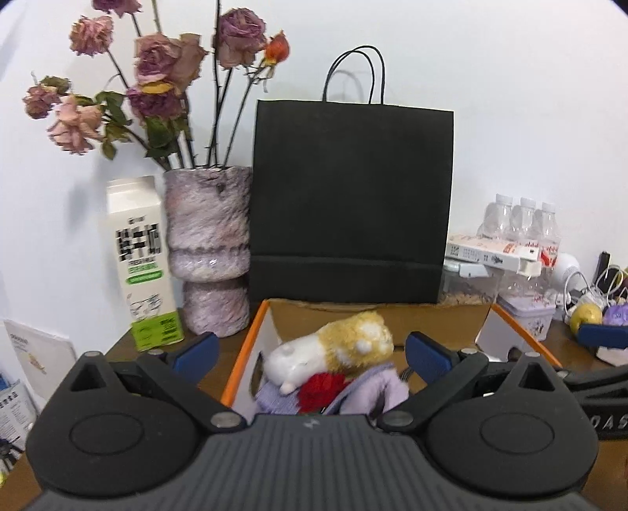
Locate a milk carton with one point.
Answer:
(141, 263)

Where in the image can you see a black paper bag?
[349,204]

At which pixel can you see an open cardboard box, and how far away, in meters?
[392,314], 0.372 meters

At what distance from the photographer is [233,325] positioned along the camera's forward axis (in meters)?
0.41

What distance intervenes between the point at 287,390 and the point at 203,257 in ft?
0.64

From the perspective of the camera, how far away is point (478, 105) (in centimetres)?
39.6

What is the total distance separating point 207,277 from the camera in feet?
1.18

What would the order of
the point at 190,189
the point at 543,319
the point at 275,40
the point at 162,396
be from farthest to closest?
the point at 543,319 → the point at 190,189 → the point at 275,40 → the point at 162,396

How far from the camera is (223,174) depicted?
0.33 m

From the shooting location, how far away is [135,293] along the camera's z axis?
12.94 inches

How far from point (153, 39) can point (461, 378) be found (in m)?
0.35

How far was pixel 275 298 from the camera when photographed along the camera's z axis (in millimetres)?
380

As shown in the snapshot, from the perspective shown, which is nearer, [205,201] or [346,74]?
[205,201]

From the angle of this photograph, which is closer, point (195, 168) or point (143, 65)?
point (143, 65)

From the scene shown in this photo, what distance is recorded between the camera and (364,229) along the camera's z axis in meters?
0.36

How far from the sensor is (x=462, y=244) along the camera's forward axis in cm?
37.9

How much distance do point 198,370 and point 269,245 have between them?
26.1cm

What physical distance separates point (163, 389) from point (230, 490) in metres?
0.04

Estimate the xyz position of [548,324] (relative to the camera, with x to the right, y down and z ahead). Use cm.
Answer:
(39.9, 10.5, 36.9)

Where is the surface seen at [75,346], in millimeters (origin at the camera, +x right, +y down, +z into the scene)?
(-632, 223, 565)
